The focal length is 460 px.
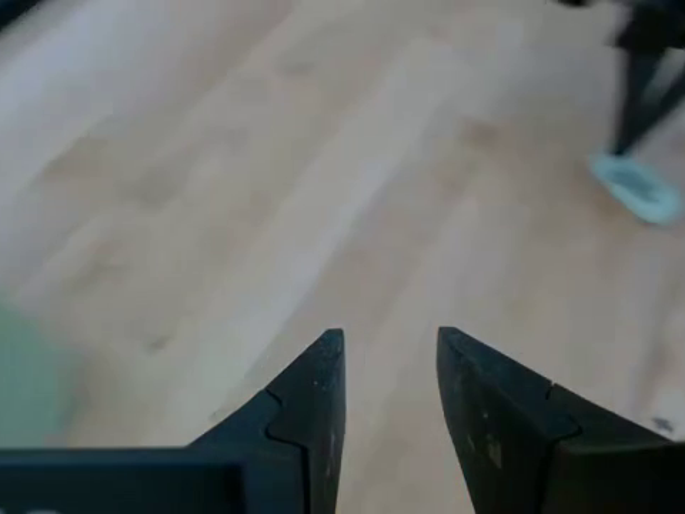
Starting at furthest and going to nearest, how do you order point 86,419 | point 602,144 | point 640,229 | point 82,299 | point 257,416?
point 602,144
point 640,229
point 82,299
point 86,419
point 257,416

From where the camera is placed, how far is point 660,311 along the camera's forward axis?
274mm

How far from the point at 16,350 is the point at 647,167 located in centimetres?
37.8

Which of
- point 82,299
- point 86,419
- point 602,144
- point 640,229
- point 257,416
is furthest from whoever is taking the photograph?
point 602,144

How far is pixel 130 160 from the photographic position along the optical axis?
30.0 cm

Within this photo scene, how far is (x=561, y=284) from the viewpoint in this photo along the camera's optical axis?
279 millimetres

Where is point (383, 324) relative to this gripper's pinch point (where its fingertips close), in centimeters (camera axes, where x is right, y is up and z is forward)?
(1.3, -1.8, 15.4)

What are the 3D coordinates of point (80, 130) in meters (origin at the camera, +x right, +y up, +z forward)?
(-0.175, 0.084, 0.308)

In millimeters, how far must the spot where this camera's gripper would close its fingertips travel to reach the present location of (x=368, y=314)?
157

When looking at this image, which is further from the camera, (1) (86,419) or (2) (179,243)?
(2) (179,243)

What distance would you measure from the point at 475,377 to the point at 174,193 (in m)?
0.255

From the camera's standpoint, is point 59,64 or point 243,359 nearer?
point 243,359

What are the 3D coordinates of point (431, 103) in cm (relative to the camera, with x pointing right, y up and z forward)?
(6.4, 11.0, 33.2)

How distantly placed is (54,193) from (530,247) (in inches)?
11.77

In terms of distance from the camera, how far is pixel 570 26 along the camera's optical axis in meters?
0.372

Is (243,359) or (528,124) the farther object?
(528,124)

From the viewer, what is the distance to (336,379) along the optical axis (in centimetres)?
8.0

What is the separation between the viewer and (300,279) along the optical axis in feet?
0.893

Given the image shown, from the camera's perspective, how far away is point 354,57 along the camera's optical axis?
0.347m

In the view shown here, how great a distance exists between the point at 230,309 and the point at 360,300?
0.074 m

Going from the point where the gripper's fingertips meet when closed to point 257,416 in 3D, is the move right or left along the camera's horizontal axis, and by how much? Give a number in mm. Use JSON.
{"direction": "left", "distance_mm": 23}

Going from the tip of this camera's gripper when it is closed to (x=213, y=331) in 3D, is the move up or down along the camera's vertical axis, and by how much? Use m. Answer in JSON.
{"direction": "down", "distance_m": 0.021}

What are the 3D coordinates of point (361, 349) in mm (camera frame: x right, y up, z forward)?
(11, -51, 257)

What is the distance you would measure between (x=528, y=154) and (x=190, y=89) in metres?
0.240

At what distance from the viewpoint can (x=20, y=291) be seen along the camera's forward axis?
0.856 ft

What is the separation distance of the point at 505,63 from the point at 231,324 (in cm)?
27.9

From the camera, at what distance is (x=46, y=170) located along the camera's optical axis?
0.965 ft
